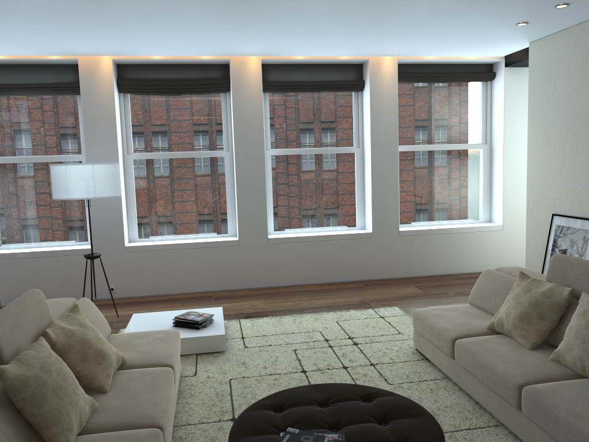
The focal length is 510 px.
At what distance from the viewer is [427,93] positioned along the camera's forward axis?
736 centimetres

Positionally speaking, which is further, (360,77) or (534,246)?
(360,77)

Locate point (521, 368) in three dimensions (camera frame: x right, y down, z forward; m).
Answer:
(1.36, 0.88, 3.04)

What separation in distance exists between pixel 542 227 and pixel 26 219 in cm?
643

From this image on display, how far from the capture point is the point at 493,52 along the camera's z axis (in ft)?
21.7

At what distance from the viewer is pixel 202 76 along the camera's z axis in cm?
674

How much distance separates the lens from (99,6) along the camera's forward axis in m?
4.22

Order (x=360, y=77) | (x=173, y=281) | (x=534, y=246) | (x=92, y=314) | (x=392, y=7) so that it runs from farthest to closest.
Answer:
(x=360, y=77) → (x=173, y=281) → (x=534, y=246) → (x=392, y=7) → (x=92, y=314)

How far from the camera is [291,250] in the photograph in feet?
22.6

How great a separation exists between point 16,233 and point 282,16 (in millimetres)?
4470

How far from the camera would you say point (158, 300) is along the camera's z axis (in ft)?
21.1

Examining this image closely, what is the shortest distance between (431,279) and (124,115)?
4.68 m

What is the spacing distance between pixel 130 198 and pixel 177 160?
0.80 meters

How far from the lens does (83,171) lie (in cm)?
517

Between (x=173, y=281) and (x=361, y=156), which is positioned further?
(x=361, y=156)

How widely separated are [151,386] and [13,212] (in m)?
4.68

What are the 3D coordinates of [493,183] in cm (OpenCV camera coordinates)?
(295, -56, 754)

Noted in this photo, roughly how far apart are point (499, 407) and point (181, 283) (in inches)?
178

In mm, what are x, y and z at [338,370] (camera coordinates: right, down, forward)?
(347, 1176, 4020)

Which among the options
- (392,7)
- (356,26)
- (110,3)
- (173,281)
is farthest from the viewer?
(173,281)

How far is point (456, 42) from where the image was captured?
5.96 m

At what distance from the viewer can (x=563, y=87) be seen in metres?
5.56
